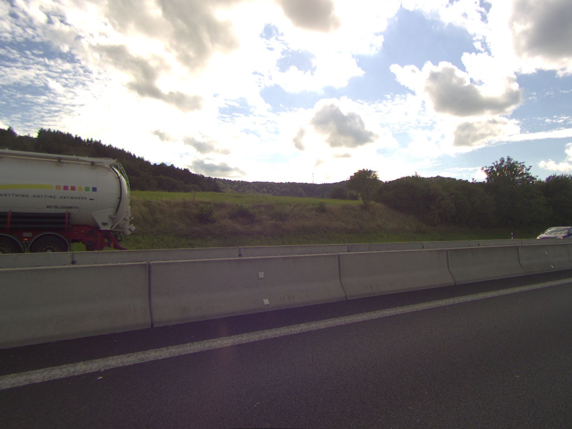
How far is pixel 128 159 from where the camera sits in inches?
501

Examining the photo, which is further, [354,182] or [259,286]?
[354,182]

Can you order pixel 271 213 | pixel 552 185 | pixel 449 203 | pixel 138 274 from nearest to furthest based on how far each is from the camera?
1. pixel 138 274
2. pixel 271 213
3. pixel 449 203
4. pixel 552 185

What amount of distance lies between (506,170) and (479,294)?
54.0m

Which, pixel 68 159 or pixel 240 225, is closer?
pixel 68 159

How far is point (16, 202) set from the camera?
10.8m

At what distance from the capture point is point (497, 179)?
54643 mm

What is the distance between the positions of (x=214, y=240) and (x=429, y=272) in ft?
59.3

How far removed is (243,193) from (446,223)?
25.2 metres

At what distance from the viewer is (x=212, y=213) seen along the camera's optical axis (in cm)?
2636

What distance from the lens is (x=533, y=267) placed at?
36.1ft

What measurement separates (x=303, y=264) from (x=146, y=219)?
29.5 ft

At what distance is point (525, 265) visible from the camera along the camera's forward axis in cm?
1086

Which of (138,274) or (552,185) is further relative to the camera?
(552,185)

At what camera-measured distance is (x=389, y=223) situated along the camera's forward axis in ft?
122

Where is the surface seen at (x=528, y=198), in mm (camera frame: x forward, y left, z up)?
(51888, -34370, 2179)

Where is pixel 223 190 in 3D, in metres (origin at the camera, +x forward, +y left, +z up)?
(39.36, 7.01, 2.55)

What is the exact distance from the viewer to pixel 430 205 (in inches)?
1641

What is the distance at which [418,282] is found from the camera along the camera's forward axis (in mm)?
7886

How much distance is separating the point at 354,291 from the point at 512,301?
117 inches

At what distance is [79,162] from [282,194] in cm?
3014

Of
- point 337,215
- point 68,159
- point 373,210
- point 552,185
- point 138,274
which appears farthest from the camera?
point 552,185

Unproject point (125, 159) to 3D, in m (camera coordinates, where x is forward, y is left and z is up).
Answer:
(12.68, 5.91, 1.93)
